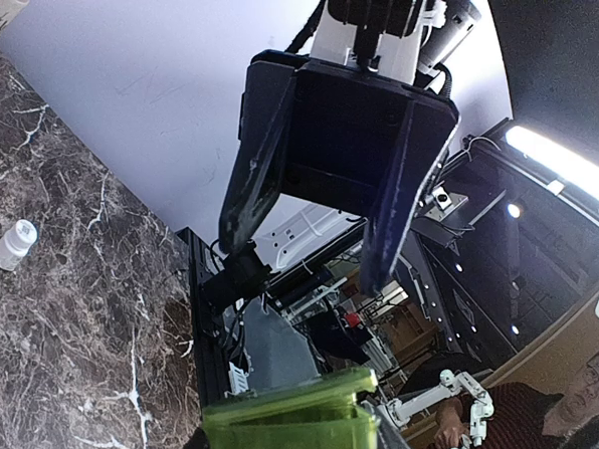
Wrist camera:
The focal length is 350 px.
Sliding the green container located at (305,432) over to the white bottle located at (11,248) would move it in the image in this vertical direction: up.
With the green container located at (305,432) as the reference, the white bottle lies to the left in the picture.
the depth move for the white bottle to reach the green container located at (305,432), relative to the camera, is closer
